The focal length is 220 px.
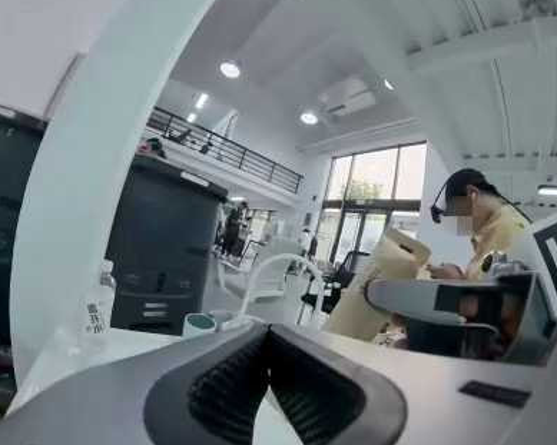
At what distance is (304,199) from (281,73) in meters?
3.98

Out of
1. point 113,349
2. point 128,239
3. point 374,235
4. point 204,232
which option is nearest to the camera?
point 113,349

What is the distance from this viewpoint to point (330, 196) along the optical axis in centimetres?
682.6

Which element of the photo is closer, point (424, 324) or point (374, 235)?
point (424, 324)

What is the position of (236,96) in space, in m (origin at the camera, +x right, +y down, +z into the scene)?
(-1.174, -3.644, 5.641)

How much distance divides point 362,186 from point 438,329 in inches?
250.09

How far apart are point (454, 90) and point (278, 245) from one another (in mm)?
2166

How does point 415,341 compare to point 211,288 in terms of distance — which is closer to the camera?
point 415,341

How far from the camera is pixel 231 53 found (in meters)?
4.53

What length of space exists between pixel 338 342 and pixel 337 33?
5.17m

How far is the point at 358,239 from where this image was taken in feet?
18.89

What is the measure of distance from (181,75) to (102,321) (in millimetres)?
6408

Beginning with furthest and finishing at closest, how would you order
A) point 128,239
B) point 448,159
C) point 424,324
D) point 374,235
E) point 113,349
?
point 374,235
point 448,159
point 128,239
point 113,349
point 424,324

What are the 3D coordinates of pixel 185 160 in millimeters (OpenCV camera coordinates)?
(-2509, -1670, 5434)

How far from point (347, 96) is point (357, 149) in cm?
171.5

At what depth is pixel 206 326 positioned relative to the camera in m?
0.50

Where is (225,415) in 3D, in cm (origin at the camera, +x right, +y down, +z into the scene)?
(-2.2, 8.4, 7.4)

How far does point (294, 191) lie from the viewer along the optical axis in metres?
7.63

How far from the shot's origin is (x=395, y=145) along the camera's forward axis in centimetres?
531.5

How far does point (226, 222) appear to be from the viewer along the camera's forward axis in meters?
5.71

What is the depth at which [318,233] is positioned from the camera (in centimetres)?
678.4

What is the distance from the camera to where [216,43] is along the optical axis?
421.3 cm

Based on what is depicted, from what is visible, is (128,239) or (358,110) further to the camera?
(358,110)
